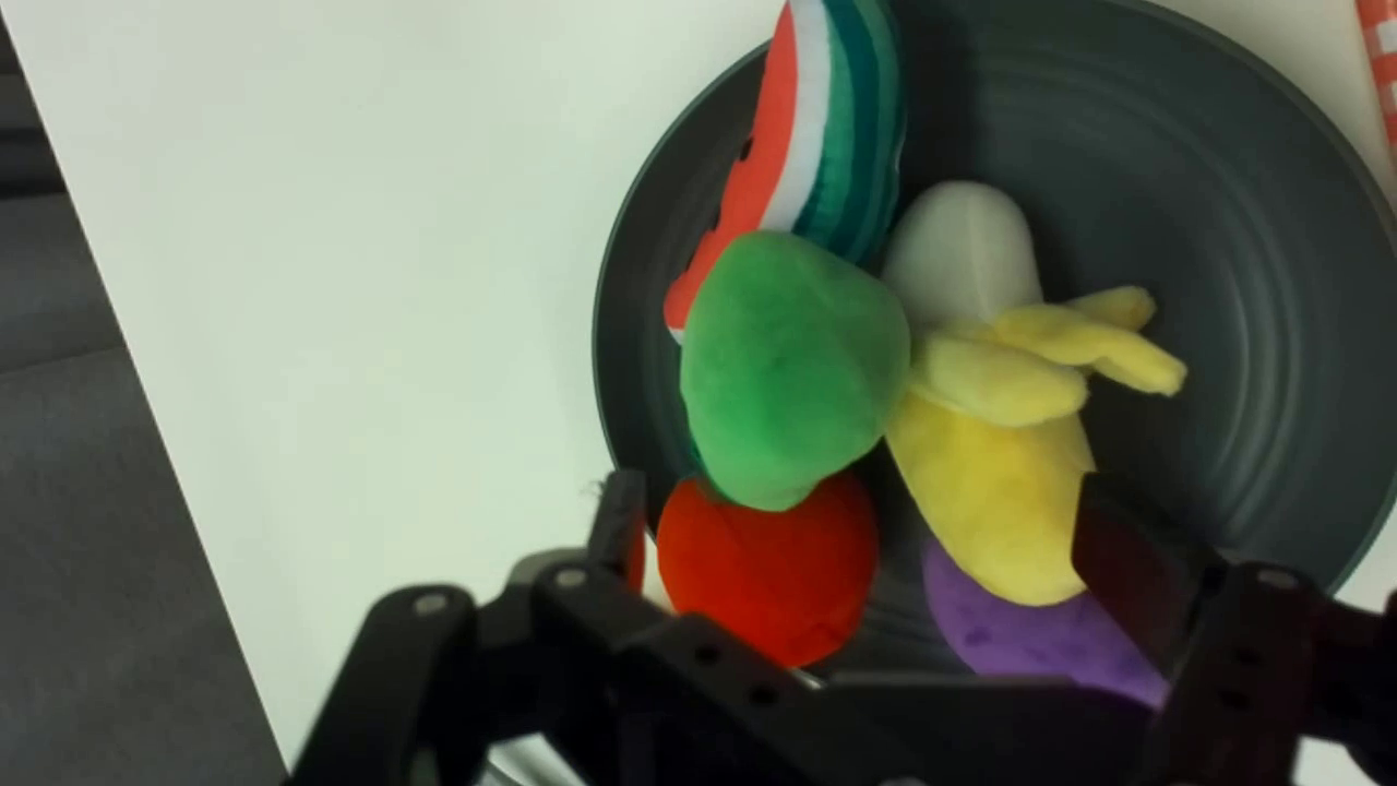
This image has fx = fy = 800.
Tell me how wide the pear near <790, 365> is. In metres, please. About 0.057 m.
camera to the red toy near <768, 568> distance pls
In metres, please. About 0.269 m.
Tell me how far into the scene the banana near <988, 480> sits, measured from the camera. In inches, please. About 8.5 in.
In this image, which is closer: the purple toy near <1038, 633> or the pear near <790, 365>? The pear.
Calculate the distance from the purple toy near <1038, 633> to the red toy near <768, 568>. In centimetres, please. About 8.5 cm.
